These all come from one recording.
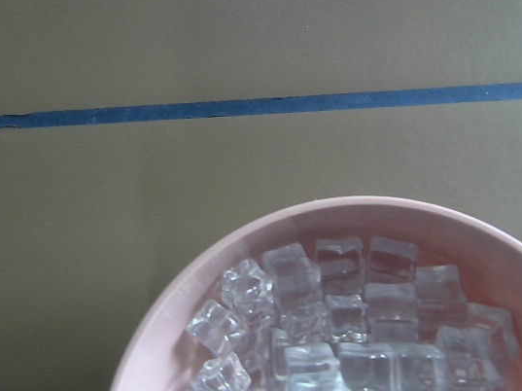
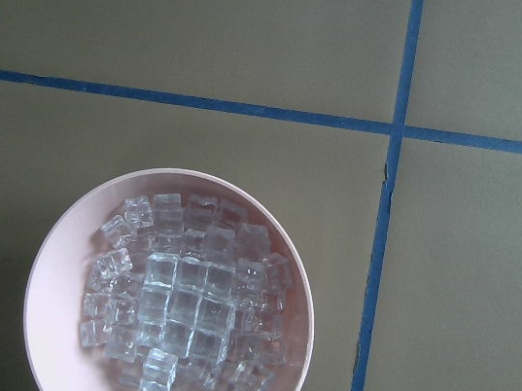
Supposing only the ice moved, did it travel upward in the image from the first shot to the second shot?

No.

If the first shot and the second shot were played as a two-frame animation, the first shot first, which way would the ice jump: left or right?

Left.

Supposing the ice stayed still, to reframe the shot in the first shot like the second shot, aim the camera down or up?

Up.

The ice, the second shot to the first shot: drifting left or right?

Right.

